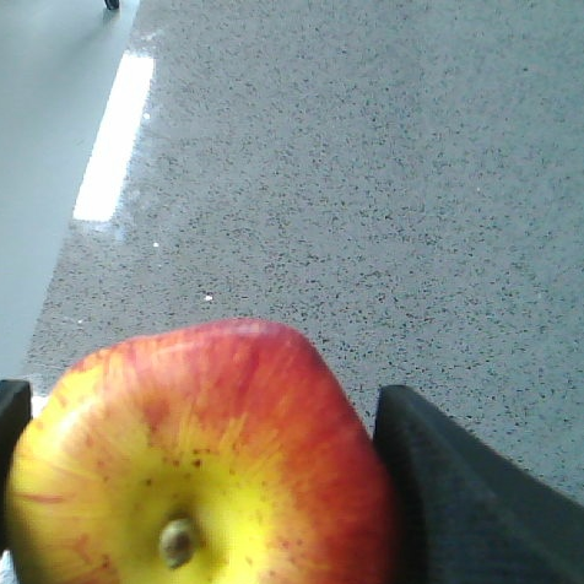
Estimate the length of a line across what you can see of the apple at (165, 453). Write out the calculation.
Actual size ≈ 6.0 cm
Opposite edges: (14, 453), (376, 453)
Apparent size = 376 − 14 = 362 px
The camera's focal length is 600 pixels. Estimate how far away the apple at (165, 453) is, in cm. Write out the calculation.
Depth = focal length × actual size ÷ apparent size = 600 × 6.0 ÷ 362 = 9.9 cm
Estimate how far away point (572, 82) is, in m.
0.530
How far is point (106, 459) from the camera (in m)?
0.096
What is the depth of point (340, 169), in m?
0.507
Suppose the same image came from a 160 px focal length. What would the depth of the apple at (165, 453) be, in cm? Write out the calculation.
Depth = focal length × actual size ÷ apparent size = 160 × 6.0 ÷ 362 = 2.7 cm
